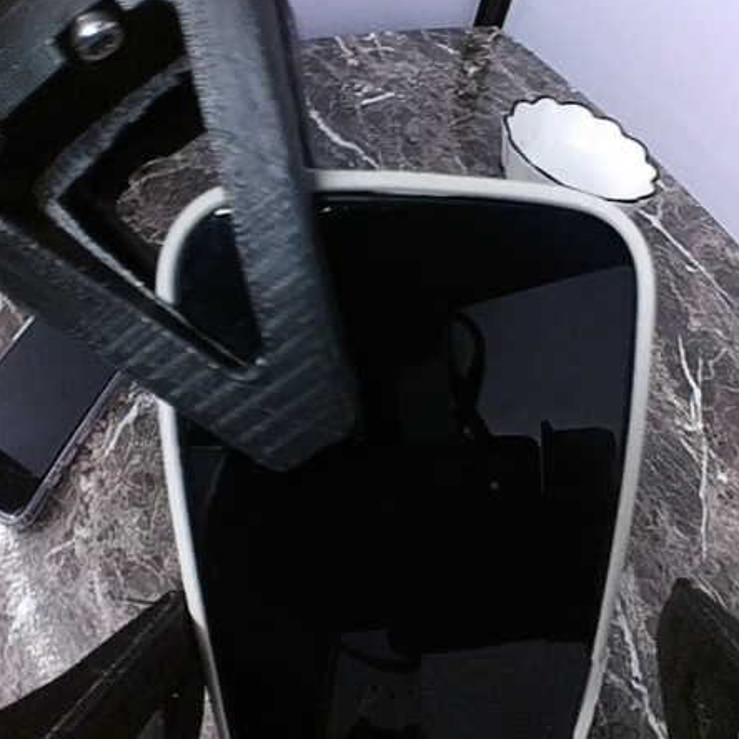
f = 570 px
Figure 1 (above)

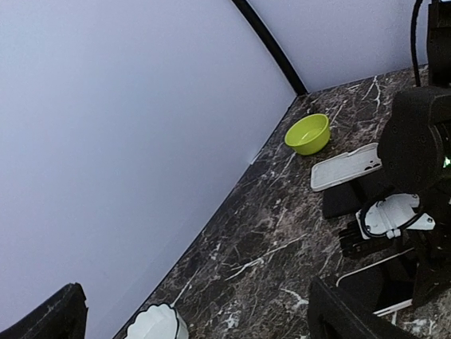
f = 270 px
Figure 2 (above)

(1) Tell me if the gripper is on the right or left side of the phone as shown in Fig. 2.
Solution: left
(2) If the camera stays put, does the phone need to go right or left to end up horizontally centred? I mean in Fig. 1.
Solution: right
